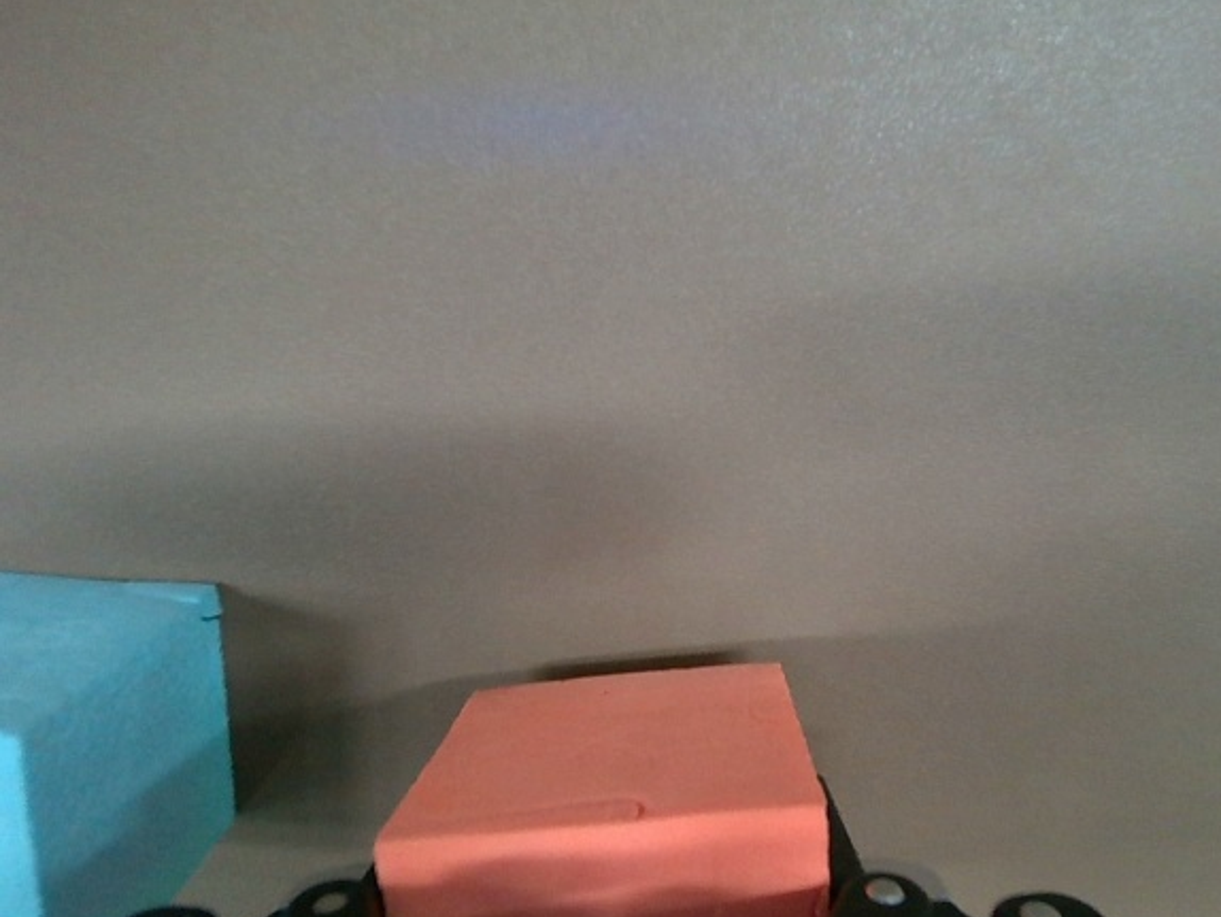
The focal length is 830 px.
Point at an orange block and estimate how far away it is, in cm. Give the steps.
Pixel: (607, 843)
Endpoints: (376, 854), (827, 835)
Size in pixels = sqrt((827 - 376)^2 + (854 - 835)^2) = 451 px
Physical size: about 6.0 cm
Depth = focal length * physical size / size in pixels = 830 * 6.0 / 451 = 11.0 cm
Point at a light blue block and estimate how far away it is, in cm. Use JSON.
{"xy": [115, 752], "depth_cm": 14.3}
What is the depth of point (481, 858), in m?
0.106
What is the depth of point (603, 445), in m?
0.169
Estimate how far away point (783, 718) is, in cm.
13.6
